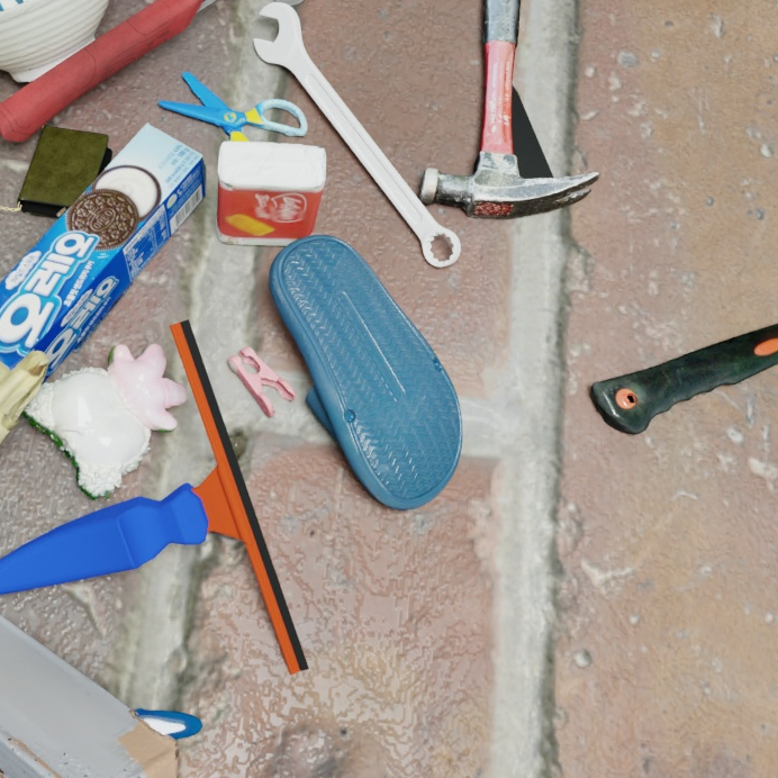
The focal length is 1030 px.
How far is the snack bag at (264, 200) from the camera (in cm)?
77.0
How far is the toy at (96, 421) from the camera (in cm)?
73.7
